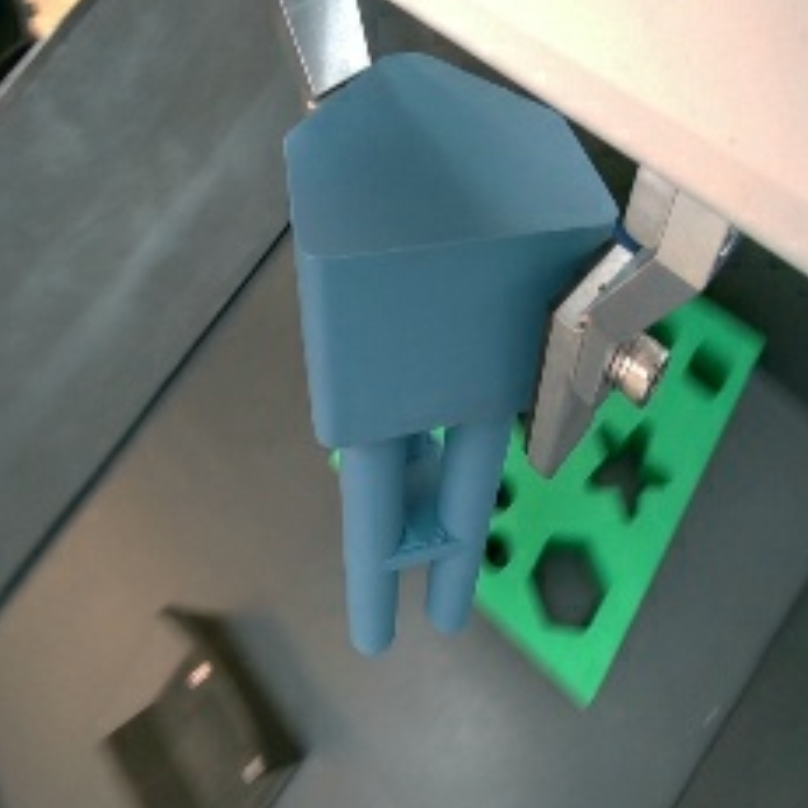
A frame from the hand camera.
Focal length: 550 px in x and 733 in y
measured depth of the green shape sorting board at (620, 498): 43 cm
